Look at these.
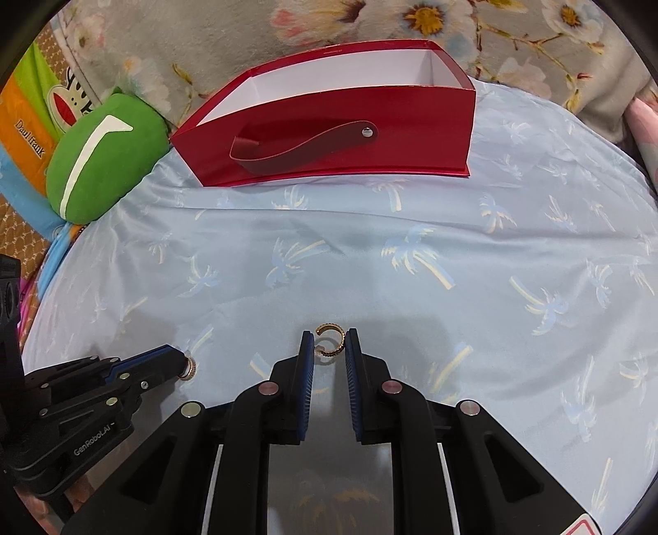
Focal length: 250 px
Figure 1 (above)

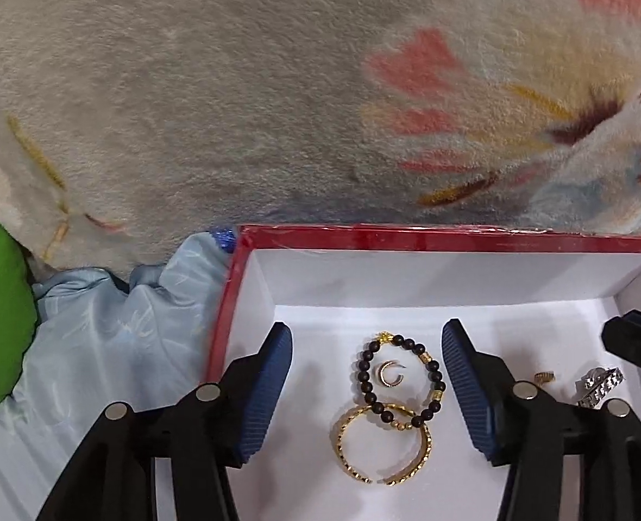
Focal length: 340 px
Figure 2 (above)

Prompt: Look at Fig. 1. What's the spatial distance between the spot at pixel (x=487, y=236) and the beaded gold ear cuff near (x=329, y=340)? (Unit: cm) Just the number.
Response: 13.8

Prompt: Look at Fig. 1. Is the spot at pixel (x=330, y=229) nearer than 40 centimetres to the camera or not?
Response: Yes

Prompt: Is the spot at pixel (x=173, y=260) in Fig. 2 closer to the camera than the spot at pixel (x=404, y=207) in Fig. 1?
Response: No

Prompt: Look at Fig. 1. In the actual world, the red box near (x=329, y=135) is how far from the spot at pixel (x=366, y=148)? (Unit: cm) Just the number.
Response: 4.0

